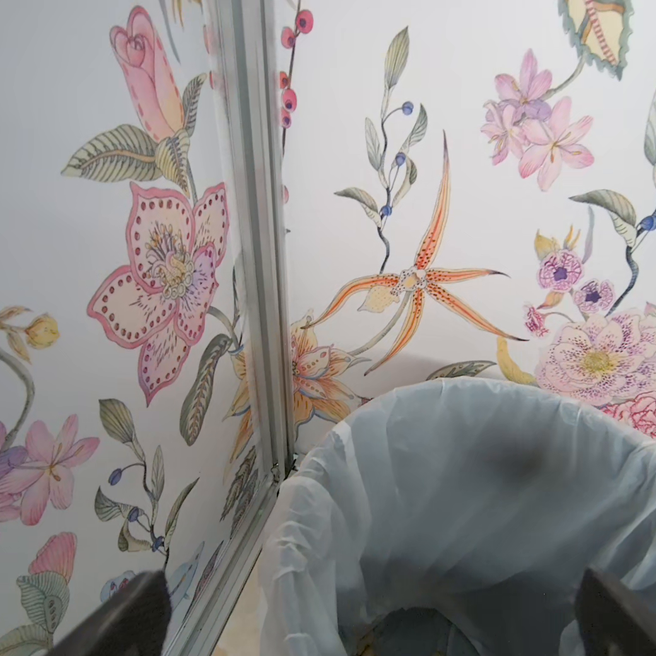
1. What's the camera depth reading for the bin @ (496,485)?
a. 148 mm
b. 217 mm
c. 318 mm
c
2. how far sideways is the bin @ (496,485) from the tool tip
a. 91 mm left
b. 91 mm right
b
